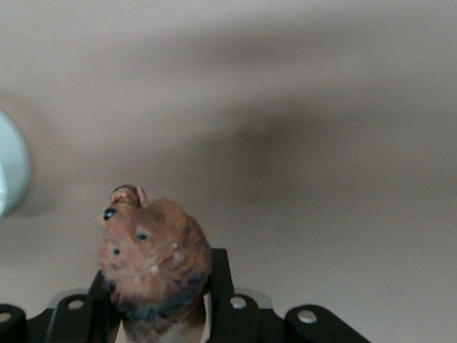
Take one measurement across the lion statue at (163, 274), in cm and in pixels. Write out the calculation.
Actual size: about 3.4 cm
Edges: (102, 274), (210, 274)
Apparent size = 210 - 102 = 108 px
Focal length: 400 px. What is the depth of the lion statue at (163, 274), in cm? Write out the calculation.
Distance = focal length * actual size / apparent size = 400 * 3.4 / 108 = 12.6 cm
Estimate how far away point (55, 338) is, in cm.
9.5
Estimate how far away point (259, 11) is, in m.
0.263
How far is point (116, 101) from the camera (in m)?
0.299
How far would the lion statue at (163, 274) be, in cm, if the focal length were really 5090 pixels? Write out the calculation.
Distance = focal length * actual size / apparent size = 5090 * 3.4 / 108 = 160.2 cm
